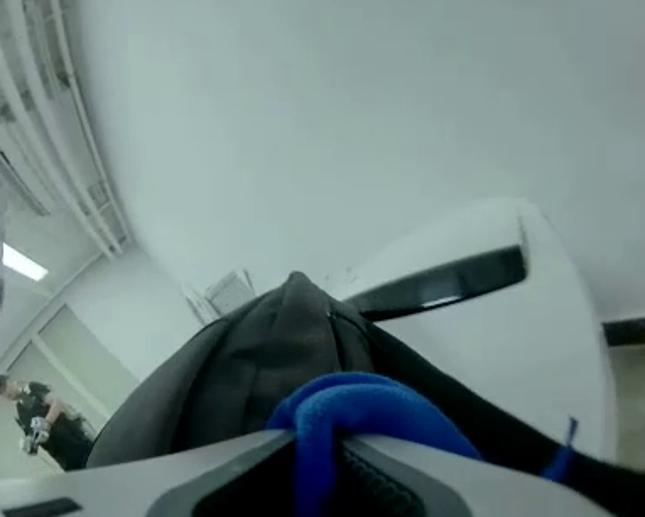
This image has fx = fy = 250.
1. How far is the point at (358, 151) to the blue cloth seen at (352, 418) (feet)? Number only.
2.1
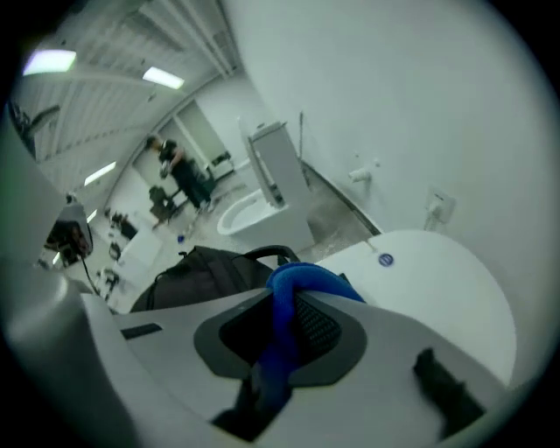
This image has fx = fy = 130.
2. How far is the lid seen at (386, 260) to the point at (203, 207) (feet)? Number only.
9.2
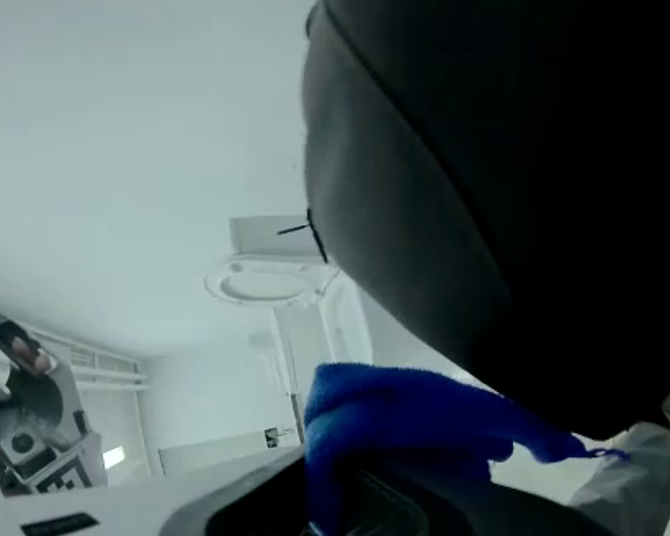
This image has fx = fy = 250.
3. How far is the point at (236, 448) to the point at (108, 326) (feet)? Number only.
10.2
